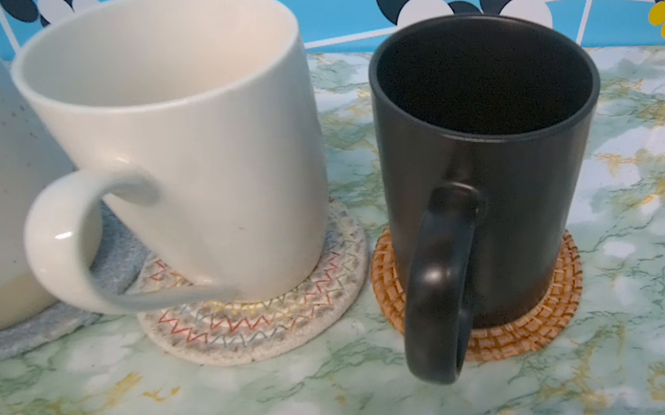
In terms of distance from the camera, does the point at x=415, y=396 exceed the point at x=407, y=152?
(A) No
(B) Yes
=> B
What's the camera depth reading for the point at x=89, y=306?
(A) 140 mm
(B) 293 mm
=> A
How far is the point at x=644, y=242 from where the picture was taken?
(A) 146 mm
(B) 71 mm
(C) 211 mm
(D) 102 mm
=> C
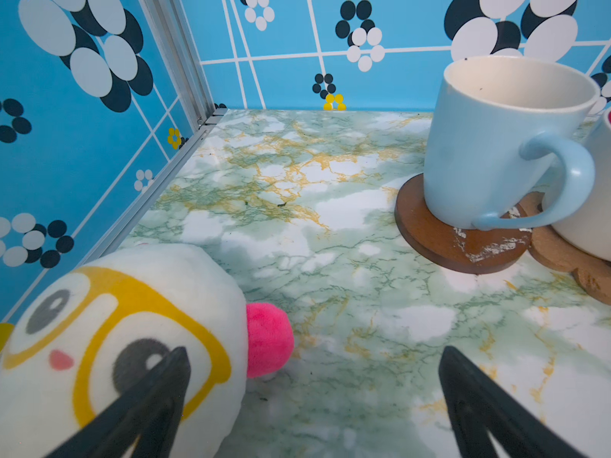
In terms of distance from the camera, does the point at x=71, y=200 exceed the point at x=370, y=377?
(A) Yes
(B) No
=> A
What's the camera depth reading for the point at x=365, y=333?
(A) 101 mm
(B) 189 mm
=> B
How far is the point at x=109, y=367 from where the picture was taken?
(A) 186 mm
(B) 105 mm
=> B
